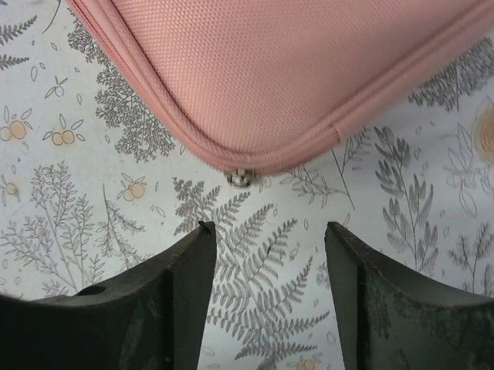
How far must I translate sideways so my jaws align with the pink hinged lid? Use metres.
0.003 left
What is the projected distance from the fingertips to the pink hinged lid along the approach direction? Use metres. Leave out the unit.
0.033
